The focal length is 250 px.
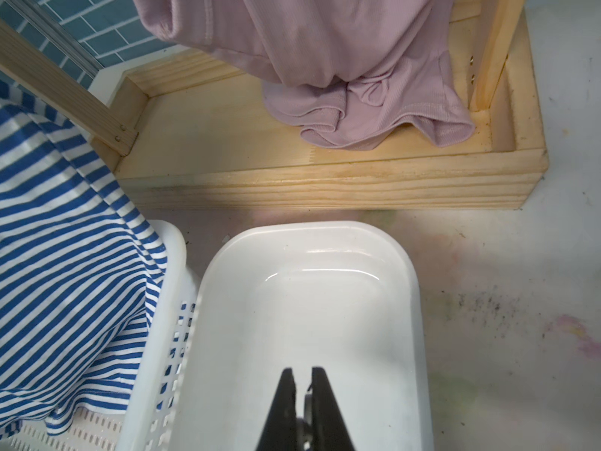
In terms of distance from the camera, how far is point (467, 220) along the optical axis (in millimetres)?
216

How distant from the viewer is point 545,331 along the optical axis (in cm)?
17.3

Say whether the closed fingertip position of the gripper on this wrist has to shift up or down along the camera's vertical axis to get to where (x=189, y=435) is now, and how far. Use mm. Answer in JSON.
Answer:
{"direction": "down", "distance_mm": 85}

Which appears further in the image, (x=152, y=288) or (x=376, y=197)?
(x=376, y=197)

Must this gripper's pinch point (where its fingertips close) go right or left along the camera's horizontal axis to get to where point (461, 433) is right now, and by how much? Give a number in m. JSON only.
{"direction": "right", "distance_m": 0.108}

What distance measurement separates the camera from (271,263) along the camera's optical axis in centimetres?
23.8

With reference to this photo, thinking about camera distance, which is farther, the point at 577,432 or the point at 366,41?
the point at 366,41

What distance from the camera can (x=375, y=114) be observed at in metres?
0.273

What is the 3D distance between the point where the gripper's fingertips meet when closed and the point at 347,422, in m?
0.131

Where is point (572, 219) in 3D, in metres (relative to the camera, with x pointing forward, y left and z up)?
(0.193, -0.205, 0.004)

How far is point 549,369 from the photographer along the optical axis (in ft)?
0.541

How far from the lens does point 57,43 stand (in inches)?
24.90

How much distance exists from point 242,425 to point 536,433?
0.207 meters

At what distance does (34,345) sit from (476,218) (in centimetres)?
36.4

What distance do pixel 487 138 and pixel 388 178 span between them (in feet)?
0.349

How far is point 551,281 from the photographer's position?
183 millimetres

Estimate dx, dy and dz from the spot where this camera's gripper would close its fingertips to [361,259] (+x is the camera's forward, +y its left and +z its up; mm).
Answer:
(117, -51, 27)

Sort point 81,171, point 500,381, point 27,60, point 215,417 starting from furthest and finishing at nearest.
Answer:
point 27,60 > point 215,417 > point 500,381 > point 81,171

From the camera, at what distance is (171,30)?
0.487ft

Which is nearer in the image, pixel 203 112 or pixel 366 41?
pixel 366 41

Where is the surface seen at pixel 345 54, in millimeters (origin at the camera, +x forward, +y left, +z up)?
(222, -39, 136)

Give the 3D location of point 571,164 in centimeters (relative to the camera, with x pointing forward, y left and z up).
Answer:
(20.7, -21.7, 4.6)

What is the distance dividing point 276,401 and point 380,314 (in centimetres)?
15.1

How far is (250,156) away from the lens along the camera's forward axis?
0.333m

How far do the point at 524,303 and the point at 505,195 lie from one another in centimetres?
7.5

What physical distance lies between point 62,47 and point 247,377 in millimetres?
875

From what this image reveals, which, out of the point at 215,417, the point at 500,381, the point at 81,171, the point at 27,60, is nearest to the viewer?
the point at 81,171
